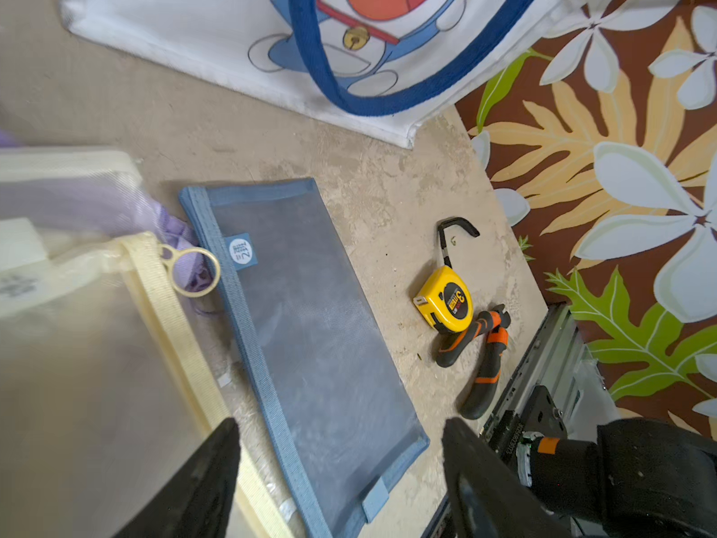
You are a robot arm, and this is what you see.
depth reading for the spot at pixel (87, 484) (mm) = 126
depth reading for the spot at pixel (432, 508) (mm) = 249
depth reading for the spot at pixel (460, 314) (mm) = 297
depth reading for the spot at pixel (455, 388) (mm) = 305
depth reading for the spot at pixel (498, 477) (mm) = 72
depth reading for the spot at pixel (380, 442) (mm) = 232
distance from camera to the spot at pixel (663, 397) (mm) = 493
